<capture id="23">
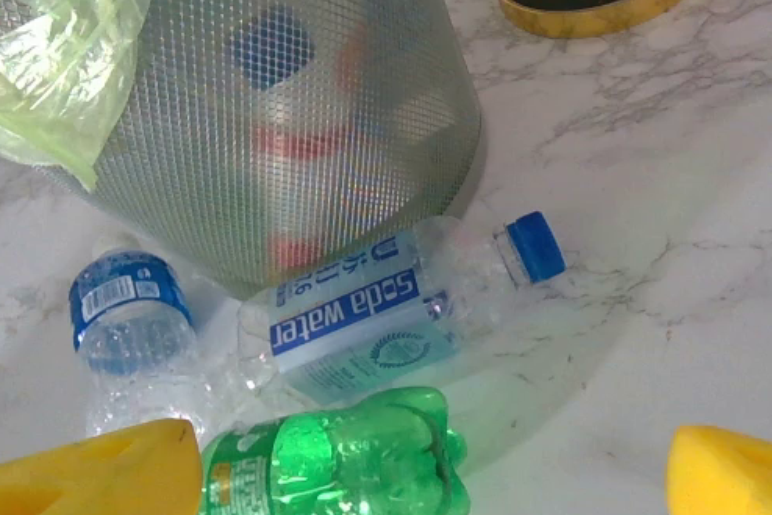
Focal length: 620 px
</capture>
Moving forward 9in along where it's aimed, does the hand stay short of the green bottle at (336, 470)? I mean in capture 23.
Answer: no
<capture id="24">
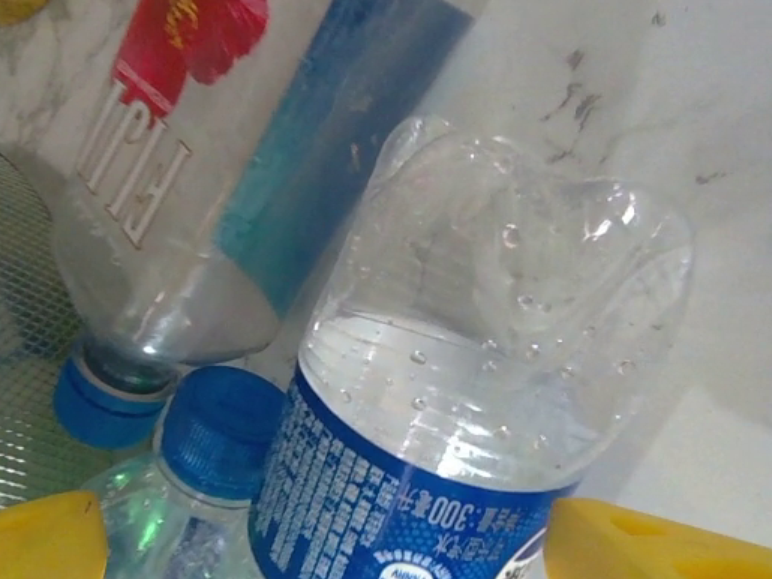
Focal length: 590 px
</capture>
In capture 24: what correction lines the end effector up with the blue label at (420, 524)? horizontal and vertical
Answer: right: 0.6in, then up: 0.1in
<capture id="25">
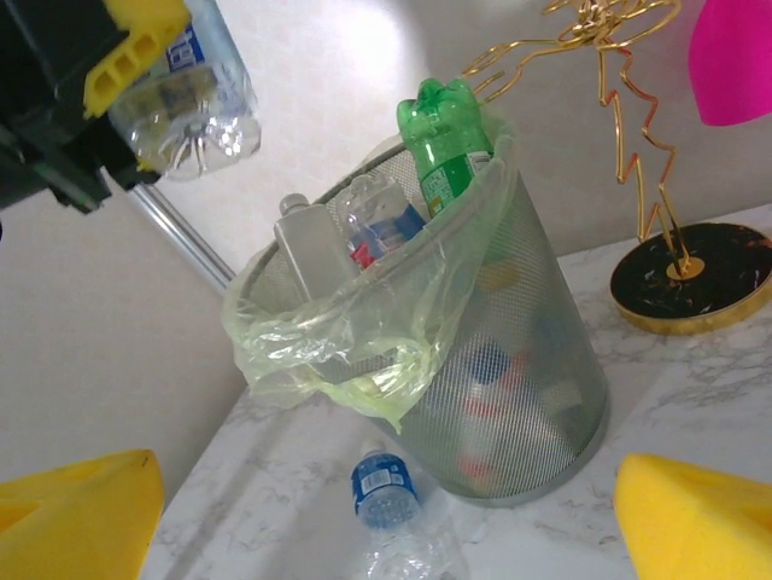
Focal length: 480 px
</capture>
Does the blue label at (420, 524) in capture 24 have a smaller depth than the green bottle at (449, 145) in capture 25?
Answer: yes
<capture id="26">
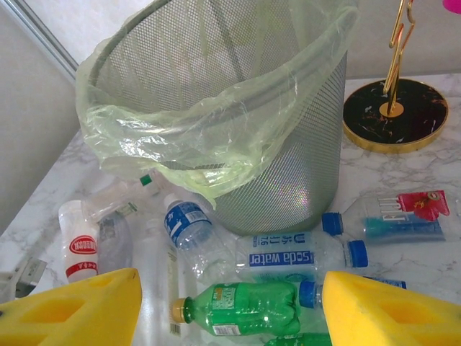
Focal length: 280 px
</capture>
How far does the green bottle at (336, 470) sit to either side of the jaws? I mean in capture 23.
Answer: left: 1.5in
